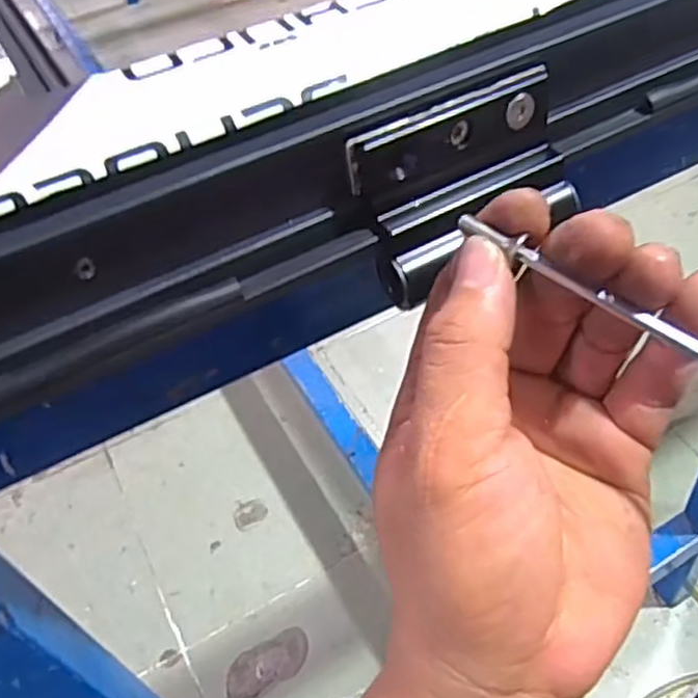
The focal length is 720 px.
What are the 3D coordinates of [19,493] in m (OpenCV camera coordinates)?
(-0.523, 0.237, 1.212)

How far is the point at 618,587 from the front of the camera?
0.201m

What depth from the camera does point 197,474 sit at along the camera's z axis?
1168 millimetres

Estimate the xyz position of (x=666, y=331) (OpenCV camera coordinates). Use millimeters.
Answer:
(86, -4, 186)

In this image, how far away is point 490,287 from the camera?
19.6 centimetres

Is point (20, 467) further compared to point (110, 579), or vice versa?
point (110, 579)

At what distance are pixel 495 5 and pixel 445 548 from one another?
0.179 metres

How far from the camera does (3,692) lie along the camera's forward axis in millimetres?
315

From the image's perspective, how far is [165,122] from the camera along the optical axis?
0.211 meters

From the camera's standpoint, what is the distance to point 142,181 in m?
0.208

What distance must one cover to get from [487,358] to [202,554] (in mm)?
980

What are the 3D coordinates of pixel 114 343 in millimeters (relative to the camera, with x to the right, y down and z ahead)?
(-65, -1, 211)

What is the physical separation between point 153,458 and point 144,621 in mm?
274

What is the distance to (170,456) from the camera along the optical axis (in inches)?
47.28

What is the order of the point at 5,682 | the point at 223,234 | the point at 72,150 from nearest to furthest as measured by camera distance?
the point at 72,150 → the point at 223,234 → the point at 5,682

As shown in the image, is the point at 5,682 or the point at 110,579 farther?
the point at 110,579

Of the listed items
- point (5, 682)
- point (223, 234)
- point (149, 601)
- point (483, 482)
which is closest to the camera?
point (483, 482)

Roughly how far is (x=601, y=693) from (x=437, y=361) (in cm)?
86.0

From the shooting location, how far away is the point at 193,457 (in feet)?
3.899

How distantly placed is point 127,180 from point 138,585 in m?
0.975

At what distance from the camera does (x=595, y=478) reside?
215 millimetres

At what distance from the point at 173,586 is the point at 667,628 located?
2.287 ft

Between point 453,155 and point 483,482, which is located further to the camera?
point 453,155
